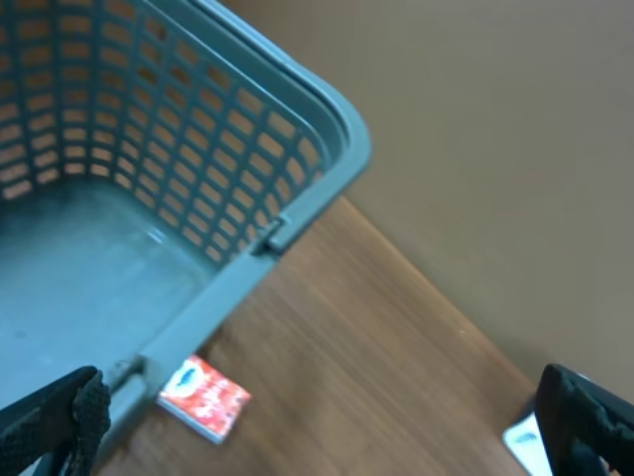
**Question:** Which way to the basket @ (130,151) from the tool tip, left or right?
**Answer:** left

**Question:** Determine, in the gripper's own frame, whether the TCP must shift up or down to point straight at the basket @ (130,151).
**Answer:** down

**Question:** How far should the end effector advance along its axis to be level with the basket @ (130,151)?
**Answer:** approx. 38.5 centimeters

